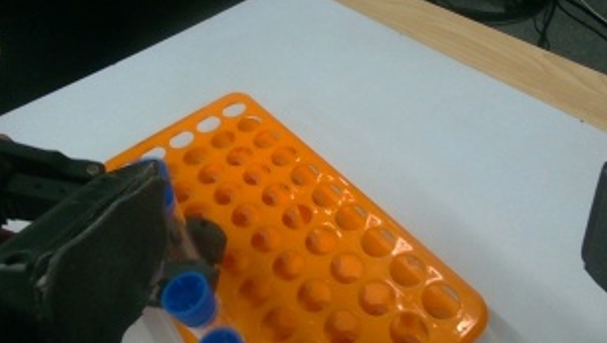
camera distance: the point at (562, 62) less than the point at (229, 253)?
No
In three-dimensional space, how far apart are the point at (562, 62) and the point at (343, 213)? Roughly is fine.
31 cm
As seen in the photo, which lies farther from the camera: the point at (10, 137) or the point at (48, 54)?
The point at (48, 54)
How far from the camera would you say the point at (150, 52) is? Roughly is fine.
49 cm
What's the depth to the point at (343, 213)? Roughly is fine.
25 cm
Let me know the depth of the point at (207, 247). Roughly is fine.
19 cm
